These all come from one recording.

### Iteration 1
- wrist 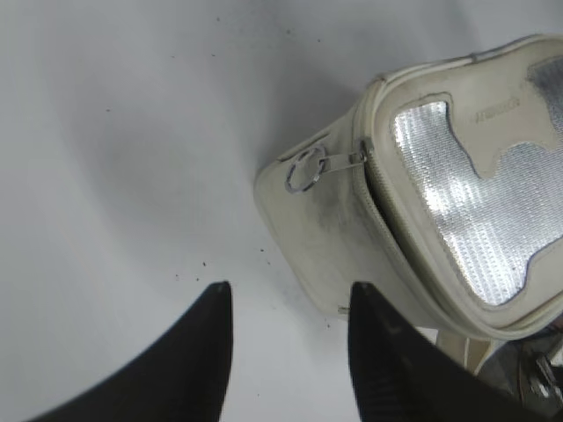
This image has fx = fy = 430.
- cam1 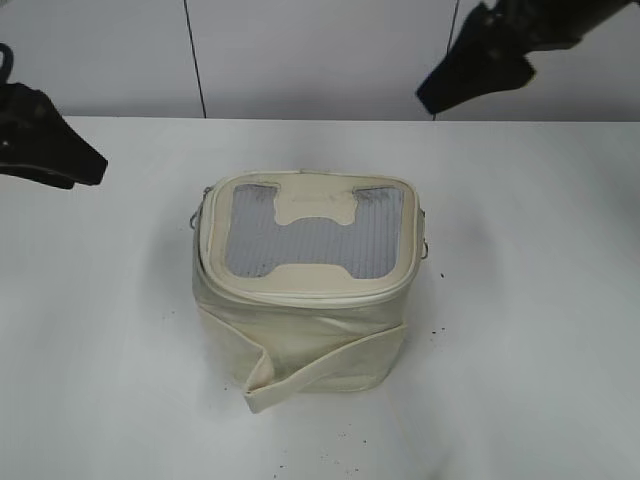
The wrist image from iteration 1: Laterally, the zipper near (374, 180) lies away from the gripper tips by forty-one millimetres right.

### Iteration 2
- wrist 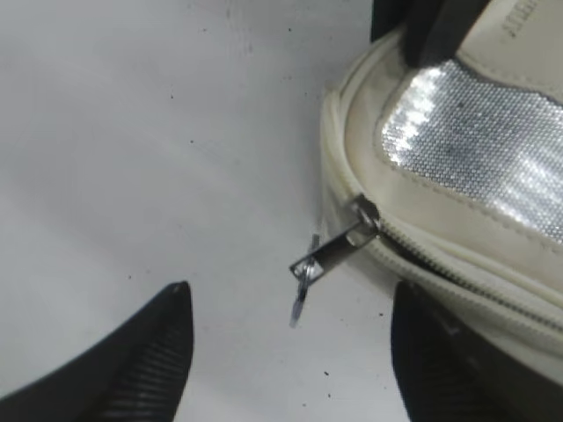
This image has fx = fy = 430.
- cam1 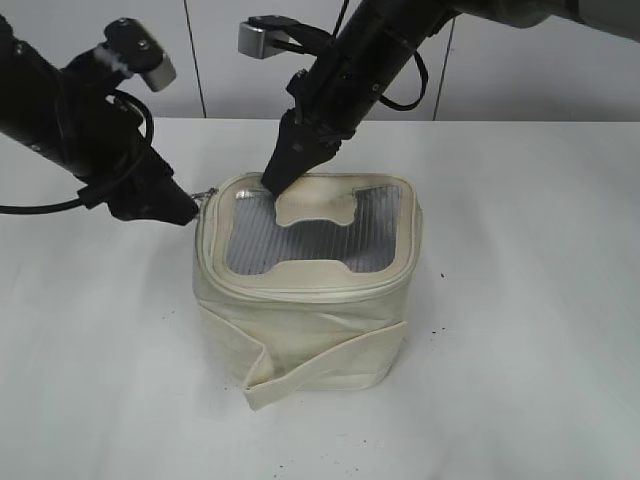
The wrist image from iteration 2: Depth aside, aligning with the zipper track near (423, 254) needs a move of thirty-six millimetres right and sixteen millimetres up.
